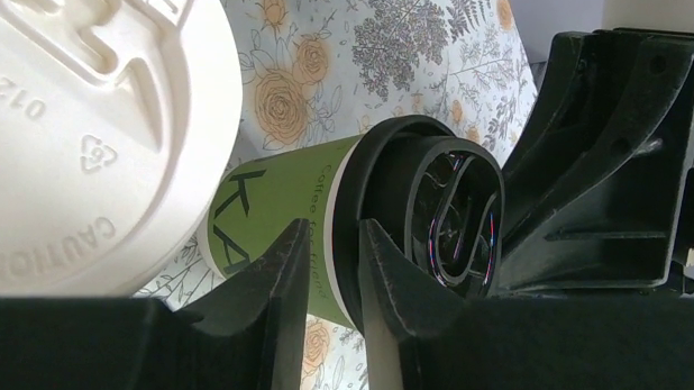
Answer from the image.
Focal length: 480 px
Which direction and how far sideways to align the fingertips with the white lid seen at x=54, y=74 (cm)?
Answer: left: 4.7
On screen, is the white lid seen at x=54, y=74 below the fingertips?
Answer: no
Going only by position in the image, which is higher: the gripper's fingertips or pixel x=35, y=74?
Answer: pixel x=35, y=74
